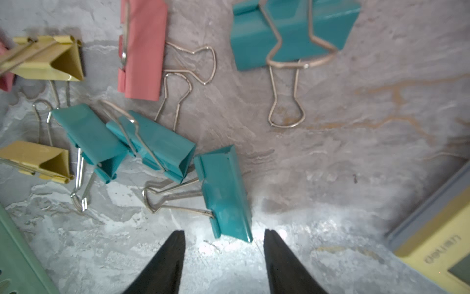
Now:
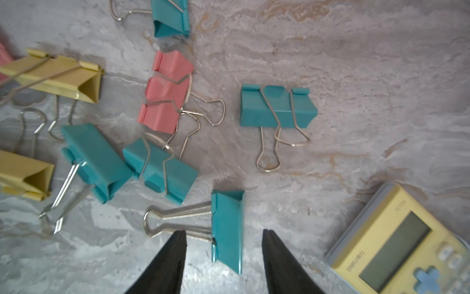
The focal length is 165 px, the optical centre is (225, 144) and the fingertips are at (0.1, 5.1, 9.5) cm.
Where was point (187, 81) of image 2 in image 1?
[160, 25]
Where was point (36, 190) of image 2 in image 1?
[59, 175]
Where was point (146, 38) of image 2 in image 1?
out of view
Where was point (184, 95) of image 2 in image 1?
[162, 46]
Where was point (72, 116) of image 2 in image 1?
[70, 100]
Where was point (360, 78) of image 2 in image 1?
out of view
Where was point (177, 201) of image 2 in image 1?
[175, 178]
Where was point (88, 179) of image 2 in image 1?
[90, 161]
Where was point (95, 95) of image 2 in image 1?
[79, 72]
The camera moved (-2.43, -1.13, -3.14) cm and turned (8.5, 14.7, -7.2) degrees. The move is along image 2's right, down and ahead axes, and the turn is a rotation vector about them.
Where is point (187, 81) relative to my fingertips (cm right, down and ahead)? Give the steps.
Match in image 1: (160, 25)
Lens distortion: small
Corrected for the turn = (160, 25) rotated by (-8.5, -14.7, 7.2) degrees = (130, 37)
Disparity in x = 130 − 187 = -57 px
Pixels from centre = 130 − 225 = -95 px
Depth = (focal length × move right − pixels from centre × move ahead) / disparity = (165 × (-2.43) − (-95) × (-3.14)) / (-57) = (-400.95 − 298.3) / (-57) = -699.25 / (-57) = 12.3 cm
Right of the camera ≈ -2.8 cm
Down from the camera ≈ -4.4 cm
Offset = (right, down, depth) − fingertips = (-2.8, -4.4, 12.3) − (0.1, 5.1, 9.5) = (-2.9, -9.5, 2.8) cm
Would closing now pinch that exact spot? no
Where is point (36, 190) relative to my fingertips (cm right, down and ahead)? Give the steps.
Match in image 1: (59, 175)
Lens distortion: small
Corrected for the turn = (59, 175) rotated by (-8.5, -14.7, 7.2) degrees = (-77, 185)
Disparity in x = -77 − 36 = -113 px
Pixels from centre = -77 − 225 = -302 px
Depth = (focal length × move right − pixels from centre × move ahead) / disparity = (165 × (-2.43) − (-302) × (-3.14)) / (-113) = (-400.95 − 948.28) / (-113) = -1349.23 / (-113) = 11.9 cm
Right of the camera ≈ -13.7 cm
Down from the camera ≈ 3.1 cm
Offset = (right, down, depth) − fingertips = (-13.7, 3.1, 11.9) − (0.1, 5.1, 9.5) = (-13.8, -2.0, 2.4) cm
Would closing now pinch that exact spot? no
